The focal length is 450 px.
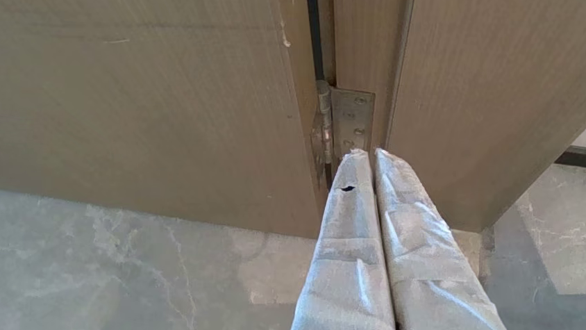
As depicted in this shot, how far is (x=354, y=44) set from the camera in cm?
38.3

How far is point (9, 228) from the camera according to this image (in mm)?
789

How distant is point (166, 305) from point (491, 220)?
0.519 m

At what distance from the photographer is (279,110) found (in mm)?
368

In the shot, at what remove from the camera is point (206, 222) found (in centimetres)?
76.1

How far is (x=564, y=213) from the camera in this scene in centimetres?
71.3

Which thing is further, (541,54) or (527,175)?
(527,175)

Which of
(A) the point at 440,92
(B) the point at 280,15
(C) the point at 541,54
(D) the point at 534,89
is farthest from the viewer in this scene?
(A) the point at 440,92

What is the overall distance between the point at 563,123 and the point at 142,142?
1.371 ft

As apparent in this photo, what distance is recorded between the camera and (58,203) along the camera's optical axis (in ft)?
2.617

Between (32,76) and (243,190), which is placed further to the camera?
(243,190)

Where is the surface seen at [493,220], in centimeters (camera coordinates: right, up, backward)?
(30.8, -8.5, -66.4)

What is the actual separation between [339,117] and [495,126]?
162 millimetres

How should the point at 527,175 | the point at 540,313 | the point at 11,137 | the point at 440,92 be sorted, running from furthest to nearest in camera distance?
the point at 540,313, the point at 11,137, the point at 527,175, the point at 440,92

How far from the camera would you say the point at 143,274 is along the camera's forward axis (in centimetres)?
72.9

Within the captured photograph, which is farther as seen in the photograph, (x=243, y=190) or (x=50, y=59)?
(x=243, y=190)

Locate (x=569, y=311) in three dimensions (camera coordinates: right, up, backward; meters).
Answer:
(0.428, -0.227, -0.649)

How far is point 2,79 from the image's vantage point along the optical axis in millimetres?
425

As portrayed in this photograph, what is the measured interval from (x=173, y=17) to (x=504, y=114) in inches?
11.68

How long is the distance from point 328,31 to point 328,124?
13.4 cm

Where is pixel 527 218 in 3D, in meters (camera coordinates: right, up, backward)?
(0.391, -0.089, -0.716)

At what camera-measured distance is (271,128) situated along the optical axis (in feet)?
1.310

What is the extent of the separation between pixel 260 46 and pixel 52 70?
196mm
